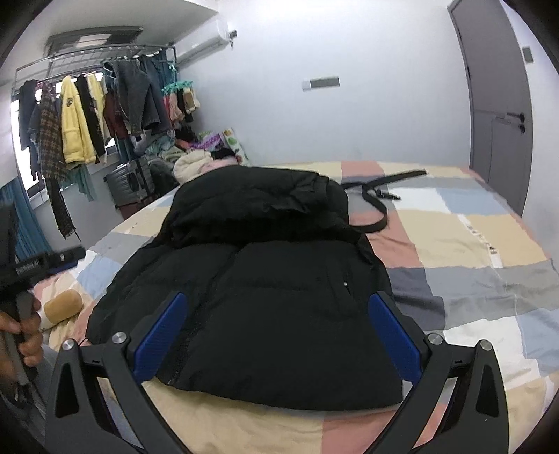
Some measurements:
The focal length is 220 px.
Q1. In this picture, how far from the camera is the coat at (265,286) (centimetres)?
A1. Approx. 30.9 cm

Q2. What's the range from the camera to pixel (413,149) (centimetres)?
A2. Approx. 150.3 cm

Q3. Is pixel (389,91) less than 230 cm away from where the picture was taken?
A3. Yep

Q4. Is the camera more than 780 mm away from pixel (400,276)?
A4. Nope

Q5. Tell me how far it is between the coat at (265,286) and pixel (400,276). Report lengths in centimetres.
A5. Approx. 24.0 cm

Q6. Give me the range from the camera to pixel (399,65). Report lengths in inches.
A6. Approx. 45.6 in

